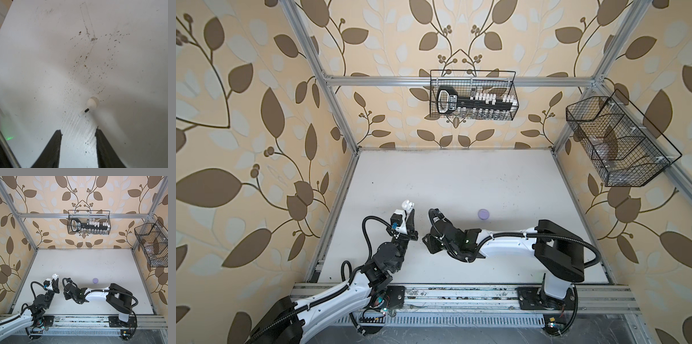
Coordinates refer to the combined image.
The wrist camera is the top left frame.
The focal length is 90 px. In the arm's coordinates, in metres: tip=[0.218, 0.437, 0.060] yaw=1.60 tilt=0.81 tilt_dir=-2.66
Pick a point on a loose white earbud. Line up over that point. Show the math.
Loose white earbud: pixel (90, 105)
Spot straight below the gripper: (91, 126)
Gap right in the image: about 0.002 m
Gap up in the image: about 0.028 m
Image right, in the arm's axes = (cos(yaw), sin(yaw)) = (cos(1.60), sin(1.60)) = (-0.029, 1.000)
Image up, in the arm's axes = (-sin(yaw), cos(yaw)) = (-1.000, -0.029)
Move = gap right * image right + gap up * image up = 0.002 * (-0.029, 1.000) + 0.028 * (-1.000, -0.029) = (-0.028, 0.001) m
New position = tip + move = (0.218, 0.437) + (-0.028, 0.001) = (0.190, 0.438) m
Distance to move = sqrt((-0.028)^2 + 0.001^2) = 0.028 m
Lined up to begin with (within 0.02 m)? 0.028 >= 0.02, so no
